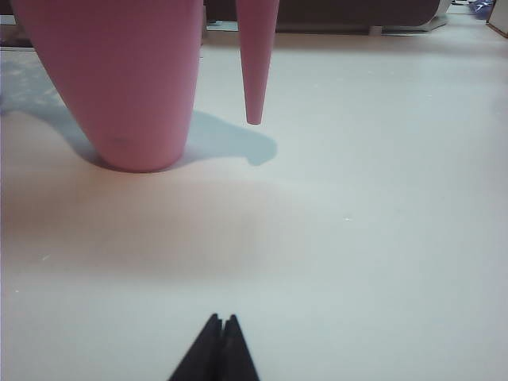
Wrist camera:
Q: left or right for the watering can at <128, 79>
Tell me briefly.
A: Left, judging by the image.
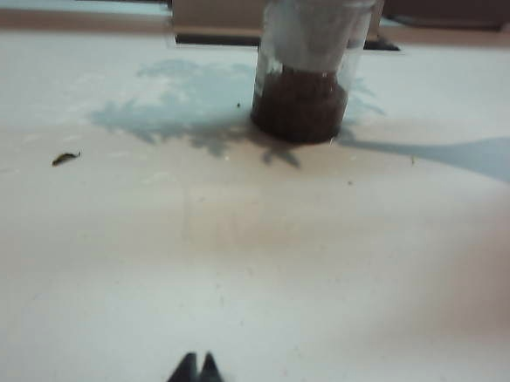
Q: left or right for the crumb at <65, 158>
Tell me briefly.
A: Left, judging by the image.
